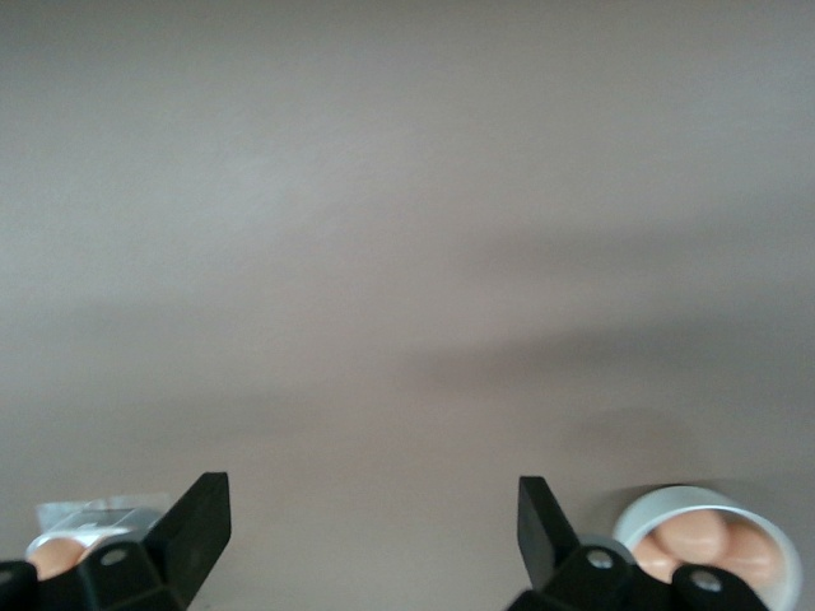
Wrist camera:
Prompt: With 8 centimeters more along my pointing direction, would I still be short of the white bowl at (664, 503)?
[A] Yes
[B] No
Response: A

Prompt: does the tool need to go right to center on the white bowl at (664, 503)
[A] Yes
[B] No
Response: A

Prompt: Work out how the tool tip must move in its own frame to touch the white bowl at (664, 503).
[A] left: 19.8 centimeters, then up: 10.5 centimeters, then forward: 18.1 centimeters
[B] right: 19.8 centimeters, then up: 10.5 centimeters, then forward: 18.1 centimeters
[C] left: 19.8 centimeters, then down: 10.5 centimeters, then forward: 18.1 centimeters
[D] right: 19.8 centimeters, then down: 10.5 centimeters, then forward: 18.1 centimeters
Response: D

